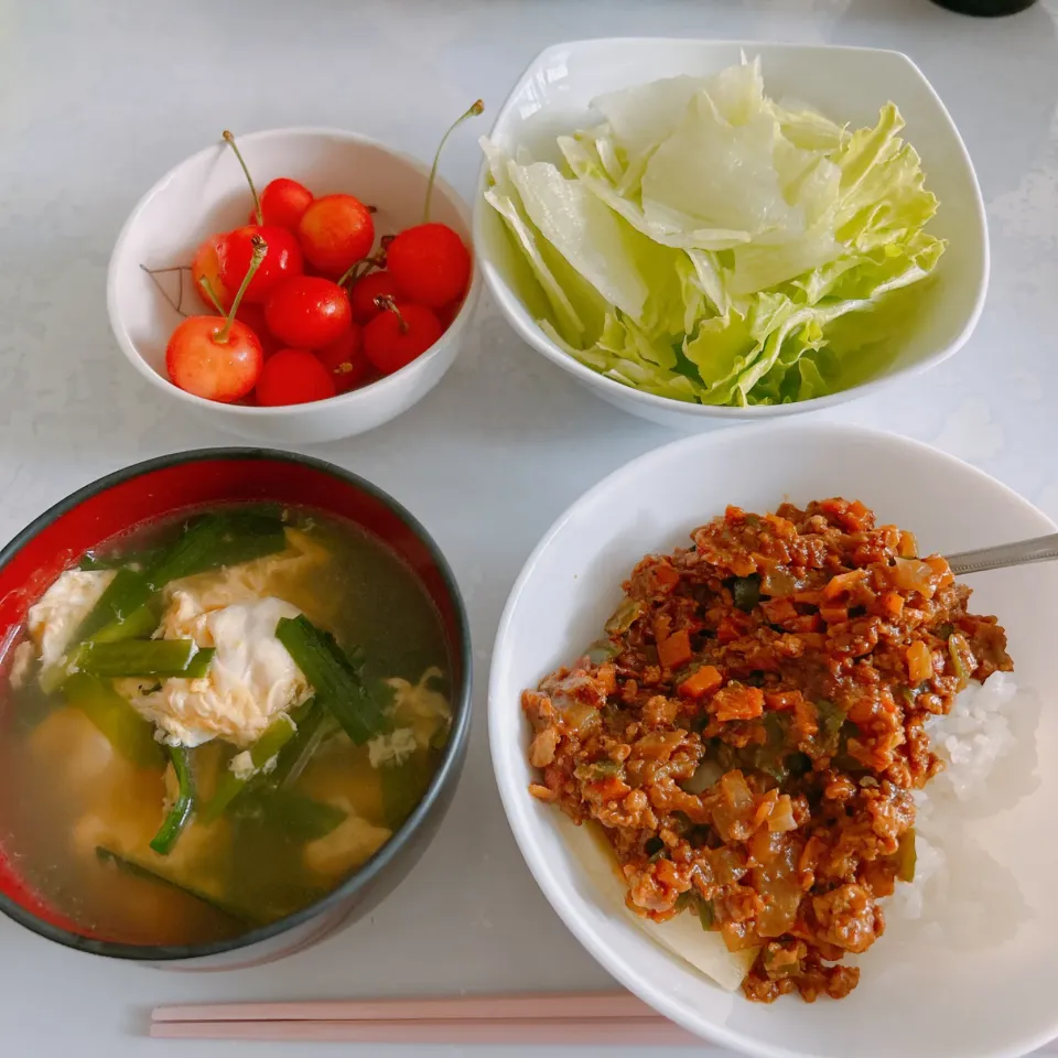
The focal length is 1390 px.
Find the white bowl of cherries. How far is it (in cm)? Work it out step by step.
Location: (295, 284)
Endpoints: (107, 304), (474, 268)
Size in pixels = √((474 - 107)² + (304 - 268)²) = 369 px
True size ≈ 10.6 cm
Distance = focal length · true size / size in pixels = 1390 · 10.6 / 369 = 39.9 cm
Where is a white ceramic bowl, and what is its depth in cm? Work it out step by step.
Location: (783, 77)
Endpoints: (492, 135), (981, 218)
Size in pixels = √((981 - 492)² + (218 - 135)²) = 496 px
True size ≈ 14.6 cm
Distance = focal length · true size / size in pixels = 1390 · 14.6 / 496 = 40.9 cm
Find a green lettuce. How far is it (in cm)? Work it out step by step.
Location: (720, 243)
Endpoints: (488, 203), (935, 259)
Size in pixels = √((935 - 488)² + (259 - 203)²) = 450 px
True size ≈ 12.7 cm
Distance = focal length · true size / size in pixels = 1390 · 12.7 / 450 = 39.2 cm
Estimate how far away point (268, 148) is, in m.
0.415
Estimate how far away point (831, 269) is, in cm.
39.0
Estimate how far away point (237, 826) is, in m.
0.331
